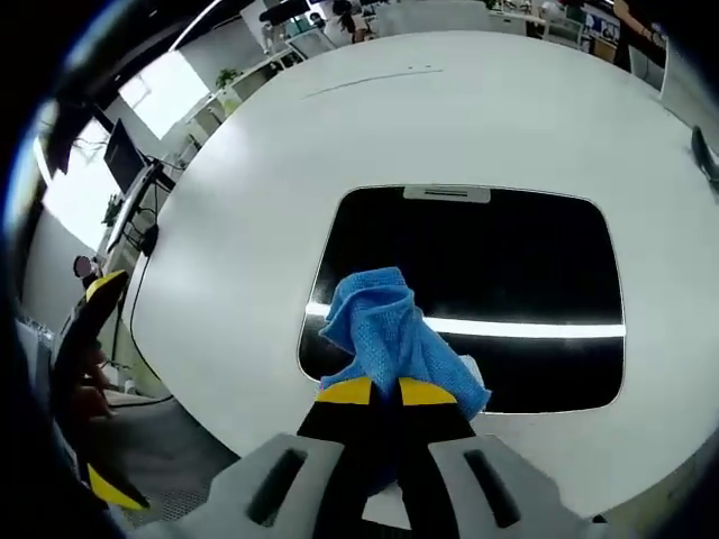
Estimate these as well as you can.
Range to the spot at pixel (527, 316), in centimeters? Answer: 11.9 centimeters
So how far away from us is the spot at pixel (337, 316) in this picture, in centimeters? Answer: 10.8 centimeters
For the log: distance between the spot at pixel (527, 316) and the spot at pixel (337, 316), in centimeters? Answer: 11.0 centimeters
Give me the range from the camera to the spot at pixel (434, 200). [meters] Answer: 0.173 meters
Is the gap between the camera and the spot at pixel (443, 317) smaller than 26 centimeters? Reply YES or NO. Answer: YES
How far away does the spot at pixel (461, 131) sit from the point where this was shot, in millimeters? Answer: 202 millimeters
